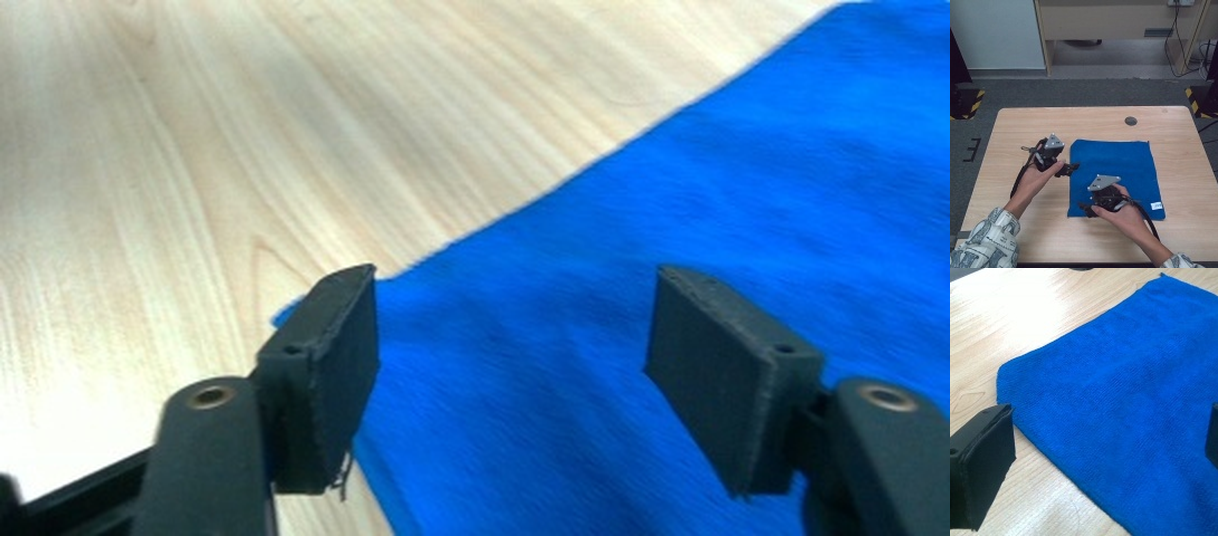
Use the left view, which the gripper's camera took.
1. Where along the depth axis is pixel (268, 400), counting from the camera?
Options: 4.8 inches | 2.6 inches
2.6 inches
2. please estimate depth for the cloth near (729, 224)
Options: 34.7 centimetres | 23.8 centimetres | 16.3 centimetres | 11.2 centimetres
16.3 centimetres
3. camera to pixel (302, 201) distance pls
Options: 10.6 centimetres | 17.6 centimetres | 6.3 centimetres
17.6 centimetres
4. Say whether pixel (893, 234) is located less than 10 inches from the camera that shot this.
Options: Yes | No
Yes
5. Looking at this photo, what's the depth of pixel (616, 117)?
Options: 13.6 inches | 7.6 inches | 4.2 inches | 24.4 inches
7.6 inches
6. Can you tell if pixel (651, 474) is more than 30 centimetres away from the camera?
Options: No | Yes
No
